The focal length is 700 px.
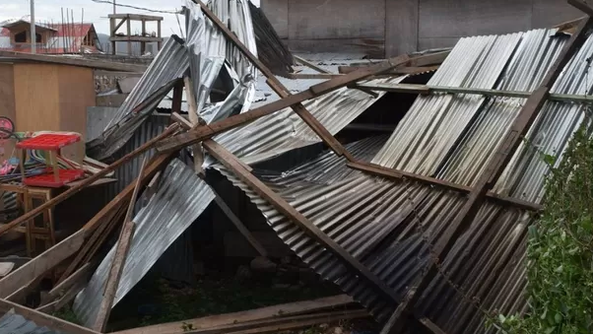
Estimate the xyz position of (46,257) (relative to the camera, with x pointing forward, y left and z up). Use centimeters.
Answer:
(734, 269, -98)

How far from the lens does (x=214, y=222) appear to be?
994 centimetres

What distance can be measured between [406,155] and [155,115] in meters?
4.65

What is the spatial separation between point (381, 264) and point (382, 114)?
155 inches

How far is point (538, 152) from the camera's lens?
20.3 ft

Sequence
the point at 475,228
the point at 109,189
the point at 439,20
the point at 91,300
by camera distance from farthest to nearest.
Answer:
the point at 439,20 > the point at 109,189 > the point at 91,300 > the point at 475,228

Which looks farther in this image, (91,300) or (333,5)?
(333,5)

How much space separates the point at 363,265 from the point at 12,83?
26.5 feet

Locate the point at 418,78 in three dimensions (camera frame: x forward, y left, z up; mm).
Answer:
(9443, -1615, 1180)

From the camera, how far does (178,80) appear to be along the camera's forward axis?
9724mm

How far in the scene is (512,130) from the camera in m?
6.41

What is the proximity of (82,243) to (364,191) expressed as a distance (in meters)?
3.31

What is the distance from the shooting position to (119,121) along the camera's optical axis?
10.1 m

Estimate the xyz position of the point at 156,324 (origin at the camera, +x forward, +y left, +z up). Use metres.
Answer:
(7.21, 1.48, -1.66)

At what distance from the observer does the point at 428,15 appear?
14.7 metres

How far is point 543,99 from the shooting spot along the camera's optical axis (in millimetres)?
6535

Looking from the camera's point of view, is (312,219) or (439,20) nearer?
(312,219)

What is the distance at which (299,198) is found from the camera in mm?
6838

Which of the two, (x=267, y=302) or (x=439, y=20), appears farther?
(x=439, y=20)

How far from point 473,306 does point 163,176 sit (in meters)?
3.89

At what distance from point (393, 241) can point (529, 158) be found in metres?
1.39

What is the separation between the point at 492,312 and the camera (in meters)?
5.52

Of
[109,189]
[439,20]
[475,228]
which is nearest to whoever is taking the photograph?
[475,228]
